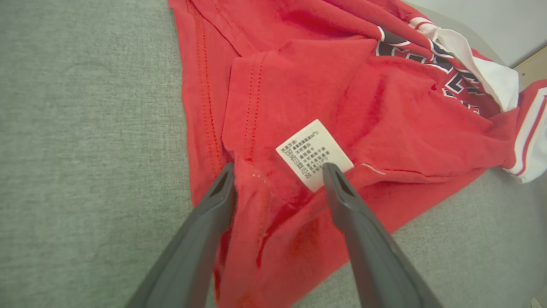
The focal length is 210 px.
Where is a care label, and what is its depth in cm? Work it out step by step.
Position in the image: (314, 151)
Endpoints: (294, 172), (335, 141)
Size in the image = sqrt((335 - 294)^2 + (172 - 141)^2) = 51 px
Physical size: about 2.7 cm
Depth = focal length * physical size / size in the image = 210 * 2.7 / 51 = 11.1 cm
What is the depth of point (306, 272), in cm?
10.5
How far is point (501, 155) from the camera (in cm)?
17.6
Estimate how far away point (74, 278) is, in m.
0.078
